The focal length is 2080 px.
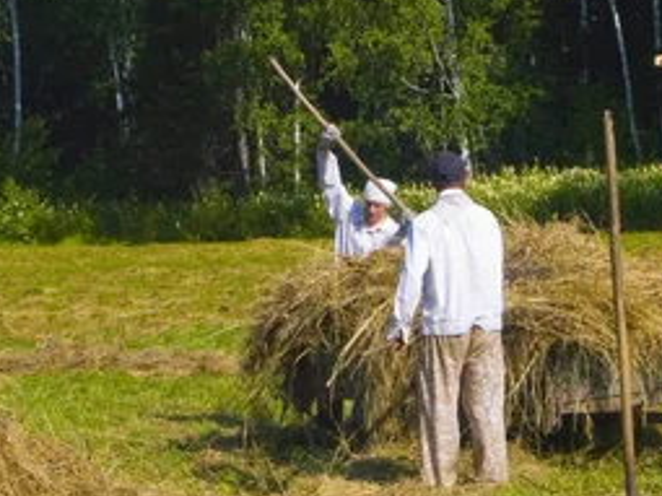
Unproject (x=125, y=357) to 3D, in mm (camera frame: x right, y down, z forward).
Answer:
(-1752, 934, 17901)

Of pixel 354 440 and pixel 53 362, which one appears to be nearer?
pixel 354 440

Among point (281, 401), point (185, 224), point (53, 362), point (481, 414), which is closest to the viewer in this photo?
point (481, 414)

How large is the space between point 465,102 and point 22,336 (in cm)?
2429

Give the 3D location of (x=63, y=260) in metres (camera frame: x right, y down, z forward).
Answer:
(-4.90, 0.24, 38.46)

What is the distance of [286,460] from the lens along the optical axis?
455 inches

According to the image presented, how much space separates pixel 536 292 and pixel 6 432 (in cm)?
288

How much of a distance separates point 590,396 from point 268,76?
38.2m

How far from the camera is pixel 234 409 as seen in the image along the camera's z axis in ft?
46.4

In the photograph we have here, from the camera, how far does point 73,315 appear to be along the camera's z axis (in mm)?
24335

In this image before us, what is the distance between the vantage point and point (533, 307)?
35.5ft

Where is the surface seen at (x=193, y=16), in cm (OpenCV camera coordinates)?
(-340, -573, 5192)

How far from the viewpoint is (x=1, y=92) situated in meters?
68.4

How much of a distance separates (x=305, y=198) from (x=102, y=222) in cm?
700

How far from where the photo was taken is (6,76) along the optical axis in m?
67.8

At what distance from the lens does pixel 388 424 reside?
11261 millimetres

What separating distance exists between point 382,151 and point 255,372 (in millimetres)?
33744

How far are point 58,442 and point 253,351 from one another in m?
1.60

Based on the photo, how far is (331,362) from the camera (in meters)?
11.6

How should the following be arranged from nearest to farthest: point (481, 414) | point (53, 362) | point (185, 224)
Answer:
point (481, 414) → point (53, 362) → point (185, 224)

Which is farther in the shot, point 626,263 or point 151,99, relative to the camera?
point 151,99

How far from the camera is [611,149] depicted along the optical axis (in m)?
7.93

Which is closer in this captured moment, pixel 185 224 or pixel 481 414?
pixel 481 414
